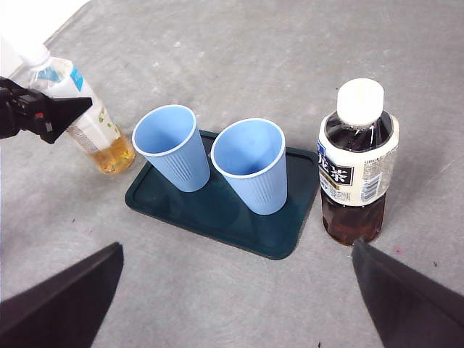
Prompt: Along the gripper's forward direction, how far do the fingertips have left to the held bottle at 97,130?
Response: 34.3cm.

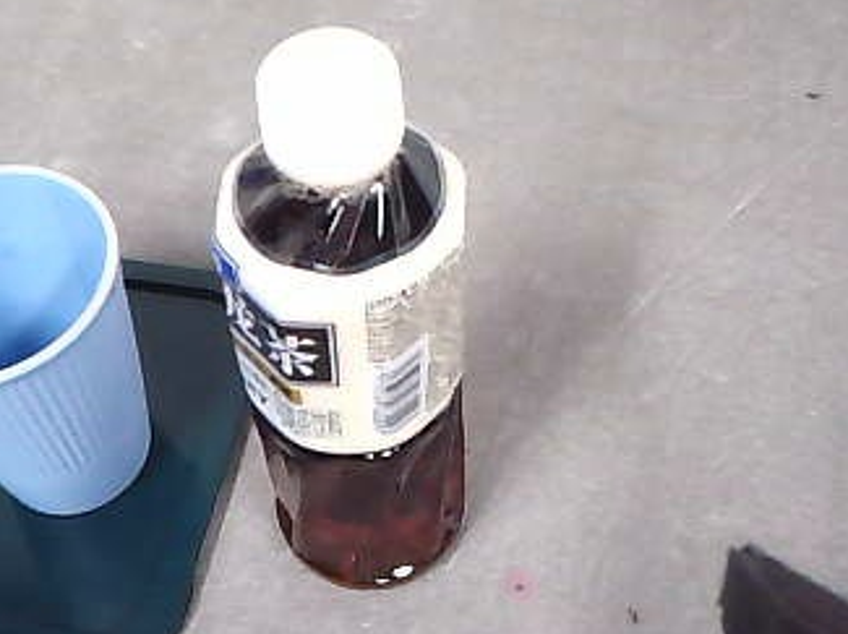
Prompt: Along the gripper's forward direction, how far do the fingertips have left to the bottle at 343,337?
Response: 14.5cm.

